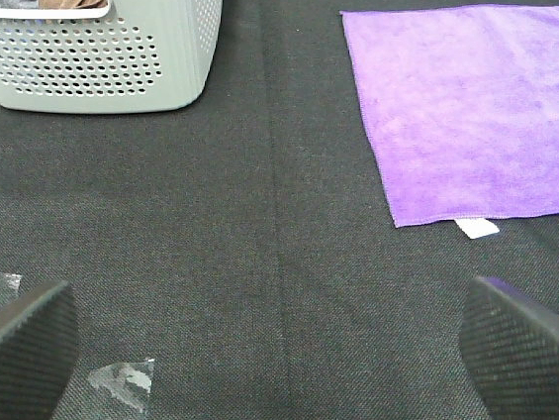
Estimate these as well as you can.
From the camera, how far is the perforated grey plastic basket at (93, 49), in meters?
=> 0.444 meters or so.
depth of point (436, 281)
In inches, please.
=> It's 16.0 inches away.
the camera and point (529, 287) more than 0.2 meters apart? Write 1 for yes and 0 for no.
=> 1
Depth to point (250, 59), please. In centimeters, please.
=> 57.9 centimeters.
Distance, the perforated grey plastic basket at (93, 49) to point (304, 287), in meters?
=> It comes to 0.289 meters.
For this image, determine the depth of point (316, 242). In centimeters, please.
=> Approximately 42.8 centimeters.
